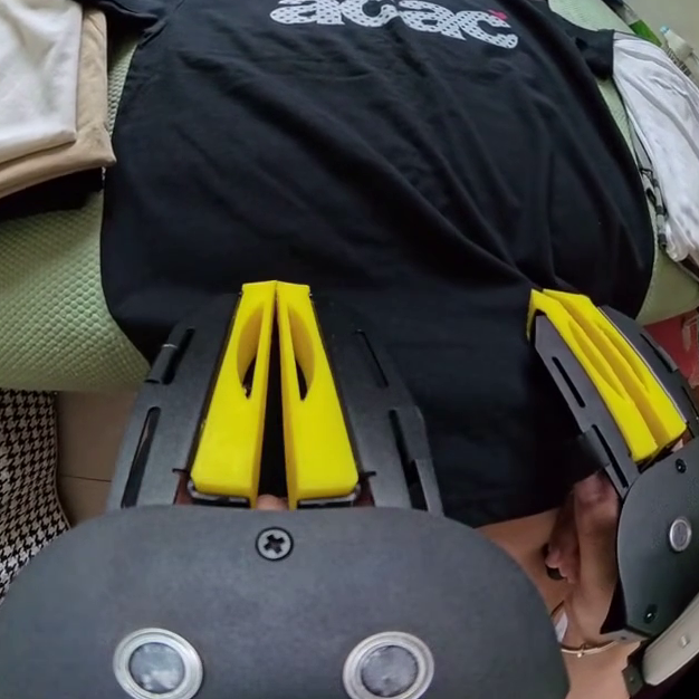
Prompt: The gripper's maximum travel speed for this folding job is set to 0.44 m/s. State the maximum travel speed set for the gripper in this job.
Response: The maximum travel speed is set to 0.44 m/s.

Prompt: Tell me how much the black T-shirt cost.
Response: The photo doesn't show what the T-shirt cost, so I can't tell.

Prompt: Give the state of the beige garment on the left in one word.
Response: Folded

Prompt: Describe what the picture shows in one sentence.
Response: A black T-shirt with white lettering lies spread out on a light green textured surface, with other clothes on either side and two black grippers with yellow fingers in front of it.

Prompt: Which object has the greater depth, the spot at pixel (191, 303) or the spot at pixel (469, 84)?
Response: The spot at pixel (469, 84) sits farther back.

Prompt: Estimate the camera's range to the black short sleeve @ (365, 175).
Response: It's about 21.1 centimetres away.

